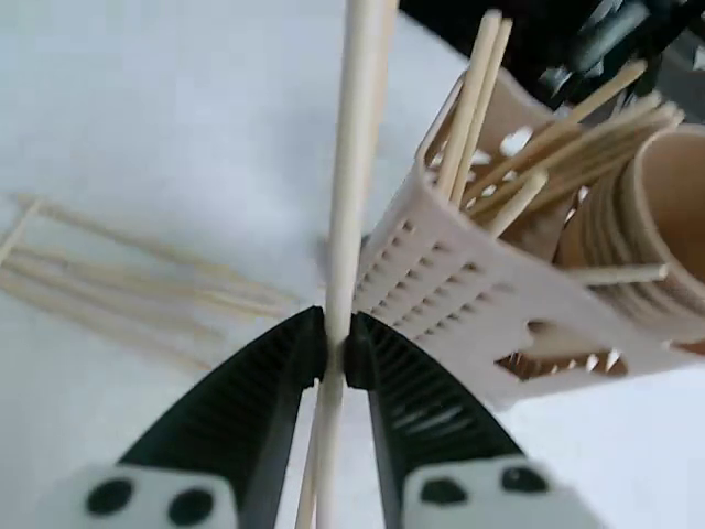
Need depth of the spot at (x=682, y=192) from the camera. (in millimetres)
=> 201 mm
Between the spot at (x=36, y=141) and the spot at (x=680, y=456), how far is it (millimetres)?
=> 476 mm
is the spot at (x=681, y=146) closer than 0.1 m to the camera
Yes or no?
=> no
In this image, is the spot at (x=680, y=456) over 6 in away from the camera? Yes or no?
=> yes
